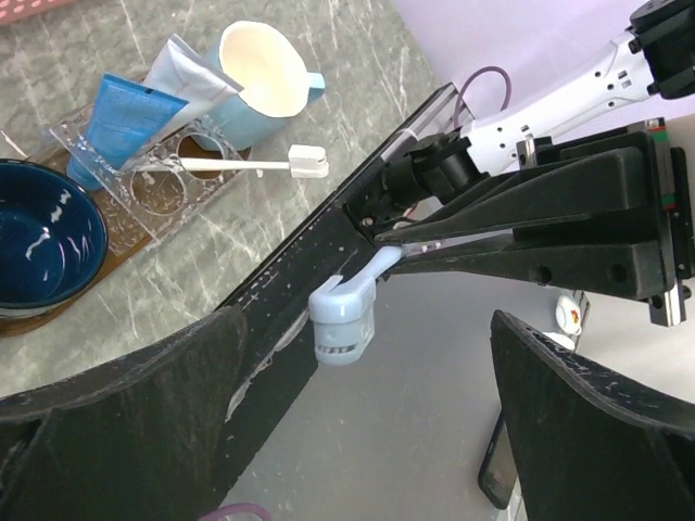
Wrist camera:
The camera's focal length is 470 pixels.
Which is positioned closer to the gripper's fingertips, the pale blue mug at x=253, y=54 or the toothpaste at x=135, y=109?
1. the toothpaste 2. the pale blue mug
Answer: 1. the toothpaste
In the camera image, is the toothpaste up or down from the dark mug at x=16, y=241?
1. up 2. down
Answer: 1. up
Does 29 cm of forward motion undershoot the dark mug at x=16, y=241, in terms of where the gripper's fingertips end up?
1. No 2. Yes
Answer: 1. No
From the viewpoint of the camera, is the toothpaste to the right or left of the dark mug at x=16, y=241?
1. right 2. left
Answer: 1. right
